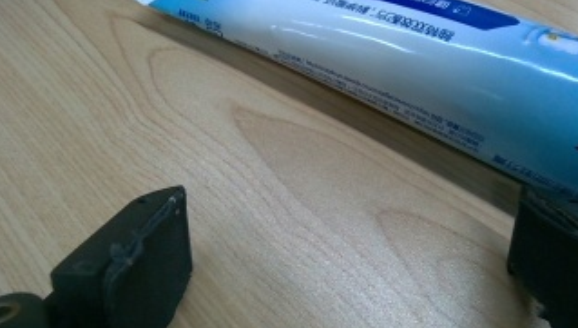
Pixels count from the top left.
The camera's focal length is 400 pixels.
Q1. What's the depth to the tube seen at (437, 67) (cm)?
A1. 10.0 centimetres.

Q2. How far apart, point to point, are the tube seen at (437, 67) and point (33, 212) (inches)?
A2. 4.7 inches.

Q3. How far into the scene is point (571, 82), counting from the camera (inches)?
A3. 3.4 inches.

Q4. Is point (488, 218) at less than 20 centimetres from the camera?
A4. Yes.

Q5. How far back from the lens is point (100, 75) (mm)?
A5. 144 millimetres.

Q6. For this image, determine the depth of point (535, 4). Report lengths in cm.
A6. 15.1 centimetres.

